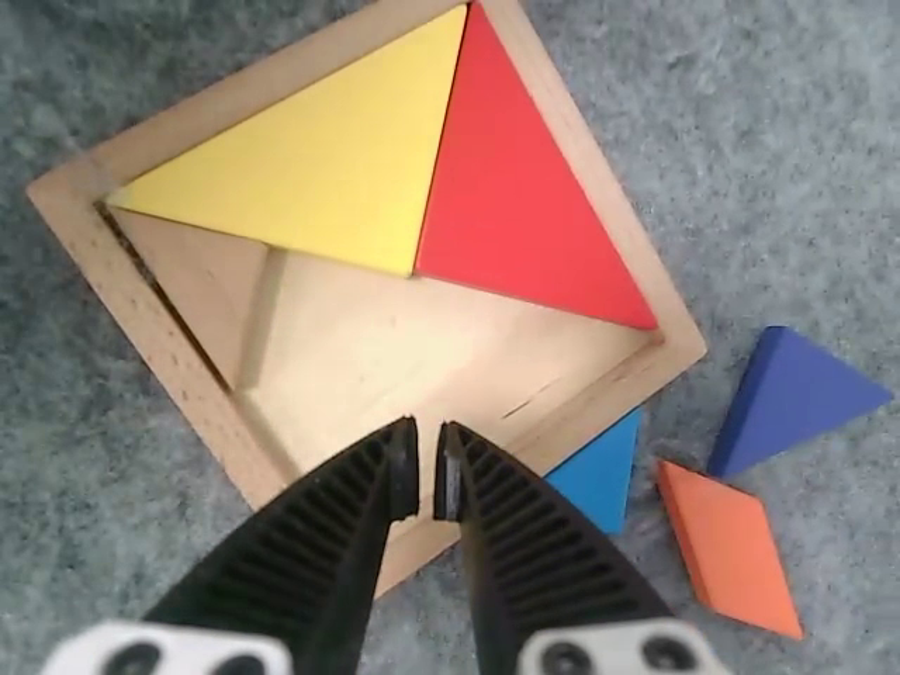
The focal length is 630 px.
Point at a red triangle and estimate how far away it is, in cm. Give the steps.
Position in the image: (521, 211)
Edges: (420, 245), (567, 163)
Span in the image = √((567 − 420)² + (245 − 163)²) = 168 px
Actual span ≈ 4.5 cm
Depth = focal length × actual span / span in the image = 630 × 4.5 / 168 = 16.9 cm
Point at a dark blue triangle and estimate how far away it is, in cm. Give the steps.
Position in the image: (788, 395)
Edges: (758, 341), (803, 441)
Span in the image = √((803 − 758)² + (441 − 341)²) = 110 px
Actual span ≈ 3.2 cm
Depth = focal length × actual span / span in the image = 630 × 3.2 / 110 = 18.3 cm
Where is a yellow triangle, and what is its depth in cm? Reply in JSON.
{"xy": [317, 169], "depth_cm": 15.0}
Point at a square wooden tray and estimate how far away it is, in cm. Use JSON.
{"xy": [114, 281], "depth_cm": 14.0}
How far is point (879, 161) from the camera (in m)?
0.205
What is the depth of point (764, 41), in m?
0.193
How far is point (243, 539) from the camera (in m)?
0.093
